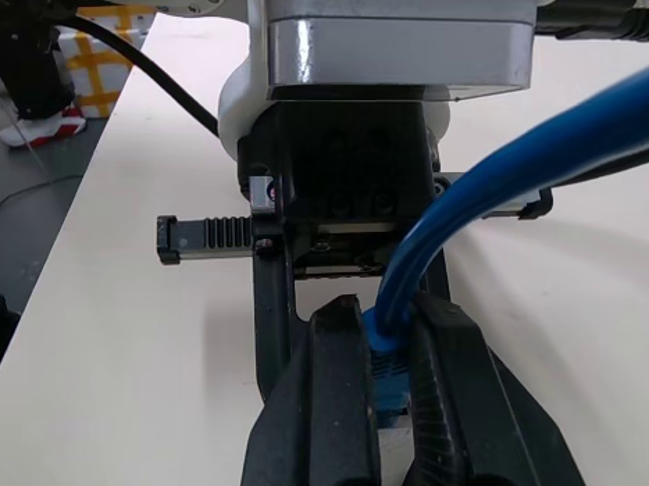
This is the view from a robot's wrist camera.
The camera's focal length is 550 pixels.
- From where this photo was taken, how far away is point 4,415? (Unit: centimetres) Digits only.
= 16
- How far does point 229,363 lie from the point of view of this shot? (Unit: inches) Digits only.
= 7
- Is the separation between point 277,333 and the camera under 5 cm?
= No.
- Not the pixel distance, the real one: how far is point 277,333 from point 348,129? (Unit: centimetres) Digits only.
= 5
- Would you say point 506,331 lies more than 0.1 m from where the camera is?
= Yes.
